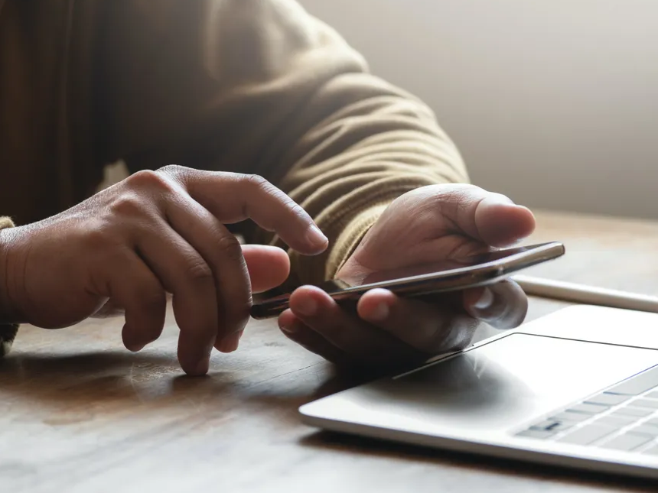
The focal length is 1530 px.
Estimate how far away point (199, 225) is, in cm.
71.4
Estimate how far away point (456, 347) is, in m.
0.730
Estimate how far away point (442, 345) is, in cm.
71.5
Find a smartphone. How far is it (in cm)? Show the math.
Position in the image: (424, 278)
Edge pixels: (250, 309), (565, 254)
Apparent size = sqrt((565 - 250)**2 + (309 - 254)**2) = 320 px
Physical size ~ 14.0 cm
Distance from the camera = focal length * physical size / apparent size = 1530 * 14.0 / 320 = 66.9 cm
